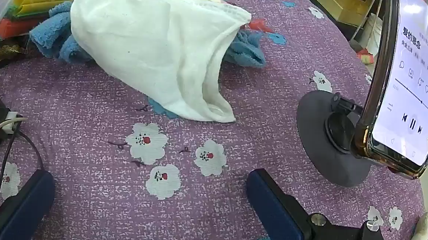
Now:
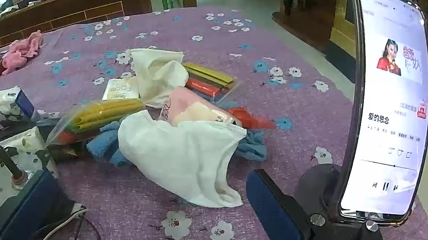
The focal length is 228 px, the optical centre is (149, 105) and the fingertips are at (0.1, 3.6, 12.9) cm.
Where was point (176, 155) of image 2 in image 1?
[150, 34]
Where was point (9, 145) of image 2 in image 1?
out of view
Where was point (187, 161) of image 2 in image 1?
[166, 46]
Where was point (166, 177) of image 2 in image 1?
[134, 68]
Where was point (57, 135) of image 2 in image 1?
out of view
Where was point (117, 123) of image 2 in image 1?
[71, 1]
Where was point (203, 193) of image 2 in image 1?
[185, 99]
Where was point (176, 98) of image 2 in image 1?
out of view
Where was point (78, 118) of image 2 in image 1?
out of view
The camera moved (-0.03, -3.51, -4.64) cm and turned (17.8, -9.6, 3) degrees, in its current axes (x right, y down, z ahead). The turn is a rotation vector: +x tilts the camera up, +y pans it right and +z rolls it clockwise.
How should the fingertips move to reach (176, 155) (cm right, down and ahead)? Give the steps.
In image 1: (150, 34)
Lens distortion: small
Without the rotation = (150, 34) rotated by (-17.8, 9.6, -3) degrees = (186, 106)
Shift in y = 106 - 155 = -49 px
Pixels from centre = 106 - 105 = 1 px
Depth = (focal length · move down - pixels from centre · move ahead) / shift = (228 · (-3.51) - 1 · (-4.64)) / (-49) = (-800.28 - (-4.64)) / (-49) = -795.64 / (-49) = 16.2 cm
Right of the camera = (x - centre x) · depth / focal length = (176 - 149) · 16.2 / 228 = 1.9 cm
Down from the camera = (y - centre y) · depth / focal length = (155 - 105) · 16.2 / 228 = 3.6 cm
Offset = (right, down, depth) - fingertips = (1.9, 3.6, 16.2) - (0.1, 3.6, 12.9) = (1.8, 0.0, 3.3) cm
Would closing now pinch that exact spot? no
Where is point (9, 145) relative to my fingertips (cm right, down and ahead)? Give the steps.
In image 1: out of view, so can't triangulate
Depth ≈ 17.8 cm
Right of the camera ≈ -12.9 cm
Down from the camera ≈ 3.7 cm
Offset = (right, down, depth) - fingertips = (-12.9, 3.7, 17.8) - (0.1, 3.6, 12.9) = (-13.0, 0.1, 4.9) cm
Would closing now pinch that exact spot? no
